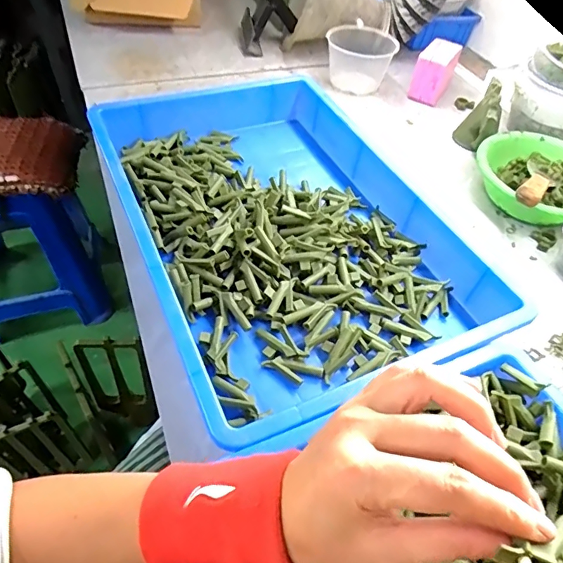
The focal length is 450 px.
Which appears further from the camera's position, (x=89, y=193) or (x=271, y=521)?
(x=89, y=193)

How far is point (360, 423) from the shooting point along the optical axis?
22.4 centimetres

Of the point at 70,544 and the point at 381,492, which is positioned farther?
the point at 70,544

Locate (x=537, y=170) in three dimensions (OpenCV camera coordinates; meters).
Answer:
(0.413, -0.179, 0.729)

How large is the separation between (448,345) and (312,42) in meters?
0.80

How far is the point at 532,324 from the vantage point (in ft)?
1.87

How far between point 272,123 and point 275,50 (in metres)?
0.33

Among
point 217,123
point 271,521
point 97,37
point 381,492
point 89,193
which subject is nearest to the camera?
point 381,492

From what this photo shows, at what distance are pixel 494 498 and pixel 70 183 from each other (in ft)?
3.63

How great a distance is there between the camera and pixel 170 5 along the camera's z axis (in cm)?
125.4

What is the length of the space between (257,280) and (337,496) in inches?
14.17

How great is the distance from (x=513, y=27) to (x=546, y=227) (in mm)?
677

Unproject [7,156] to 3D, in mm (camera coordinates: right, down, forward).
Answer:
(-621, -284, 1026)

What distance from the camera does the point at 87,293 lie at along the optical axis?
153.0 centimetres

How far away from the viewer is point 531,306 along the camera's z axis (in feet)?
1.62

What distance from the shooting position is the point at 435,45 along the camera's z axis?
0.89 meters

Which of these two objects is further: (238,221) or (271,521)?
(238,221)

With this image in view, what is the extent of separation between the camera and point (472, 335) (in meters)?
0.46

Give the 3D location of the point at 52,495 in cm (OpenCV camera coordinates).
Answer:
(-15.4, 14.4, 30.5)

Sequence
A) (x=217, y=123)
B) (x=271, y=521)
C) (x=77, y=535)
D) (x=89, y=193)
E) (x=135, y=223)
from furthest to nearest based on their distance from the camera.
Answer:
(x=89, y=193)
(x=217, y=123)
(x=135, y=223)
(x=77, y=535)
(x=271, y=521)

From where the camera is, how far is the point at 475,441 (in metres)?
0.20

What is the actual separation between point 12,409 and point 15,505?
99.6 centimetres

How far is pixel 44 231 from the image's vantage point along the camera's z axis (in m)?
1.32
